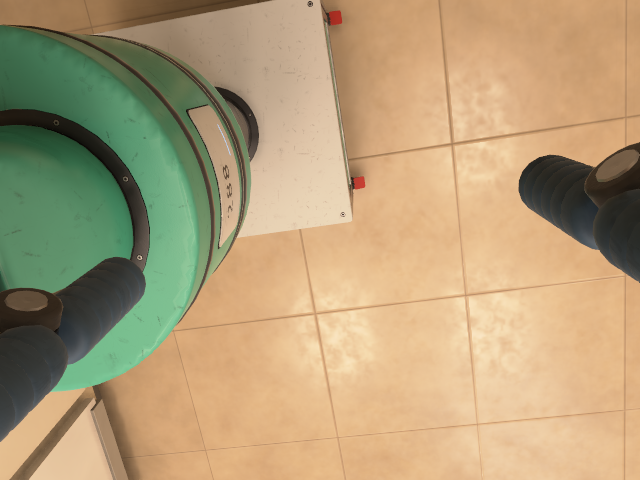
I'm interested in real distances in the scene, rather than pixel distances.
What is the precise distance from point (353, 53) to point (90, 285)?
1.366 meters

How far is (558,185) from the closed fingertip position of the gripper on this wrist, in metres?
0.075

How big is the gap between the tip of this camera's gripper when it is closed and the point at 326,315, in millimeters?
1483

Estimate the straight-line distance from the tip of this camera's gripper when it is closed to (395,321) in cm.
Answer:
149.3

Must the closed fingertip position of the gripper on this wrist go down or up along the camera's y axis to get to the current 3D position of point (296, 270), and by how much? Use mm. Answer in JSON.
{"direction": "down", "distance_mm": 59}

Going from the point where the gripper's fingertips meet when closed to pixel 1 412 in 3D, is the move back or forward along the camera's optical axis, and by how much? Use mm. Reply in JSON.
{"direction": "back", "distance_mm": 68}

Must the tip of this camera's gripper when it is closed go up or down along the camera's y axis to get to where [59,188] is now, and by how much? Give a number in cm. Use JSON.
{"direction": "up", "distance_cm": 6.9}

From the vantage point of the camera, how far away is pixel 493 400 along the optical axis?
1686 mm

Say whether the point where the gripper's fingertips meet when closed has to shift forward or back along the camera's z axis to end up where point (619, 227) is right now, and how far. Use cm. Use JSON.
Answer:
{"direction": "back", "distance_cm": 7.1}

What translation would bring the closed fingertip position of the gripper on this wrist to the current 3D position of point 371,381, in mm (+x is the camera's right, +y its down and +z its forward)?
(152, 414, 1530)

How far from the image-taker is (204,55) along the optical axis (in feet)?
3.672

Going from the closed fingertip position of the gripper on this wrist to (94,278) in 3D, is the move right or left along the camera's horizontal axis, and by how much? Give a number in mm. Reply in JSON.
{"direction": "left", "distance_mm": 69}

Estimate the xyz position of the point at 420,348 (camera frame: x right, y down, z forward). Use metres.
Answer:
(0.308, 0.332, 1.647)

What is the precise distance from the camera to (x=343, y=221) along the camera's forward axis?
3.966 feet

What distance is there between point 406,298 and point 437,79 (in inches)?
24.66

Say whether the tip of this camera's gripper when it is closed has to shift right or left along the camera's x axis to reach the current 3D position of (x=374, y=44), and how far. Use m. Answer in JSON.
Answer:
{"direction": "right", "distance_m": 0.131}

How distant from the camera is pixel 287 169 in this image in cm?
118.1

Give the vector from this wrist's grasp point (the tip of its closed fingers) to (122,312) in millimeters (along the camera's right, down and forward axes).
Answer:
(-63, -12, -19)

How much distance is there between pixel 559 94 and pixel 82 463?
65.07 inches

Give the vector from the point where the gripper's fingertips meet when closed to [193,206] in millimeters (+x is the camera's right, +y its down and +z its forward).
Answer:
(-119, -60, 301)
